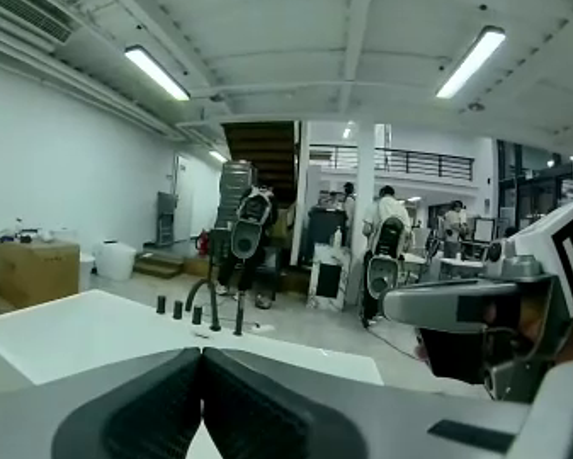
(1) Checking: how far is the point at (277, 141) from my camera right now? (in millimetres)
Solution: The point at (277, 141) sits about 4509 mm away.
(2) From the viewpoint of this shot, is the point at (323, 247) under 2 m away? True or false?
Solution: False
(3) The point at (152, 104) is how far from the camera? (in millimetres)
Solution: About 3562 mm.
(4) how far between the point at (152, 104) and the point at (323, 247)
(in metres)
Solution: Roughly 3.480 m.
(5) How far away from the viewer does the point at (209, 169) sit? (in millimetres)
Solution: It's about 6352 mm away.
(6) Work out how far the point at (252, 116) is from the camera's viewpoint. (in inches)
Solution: I'd say 149.9 in.
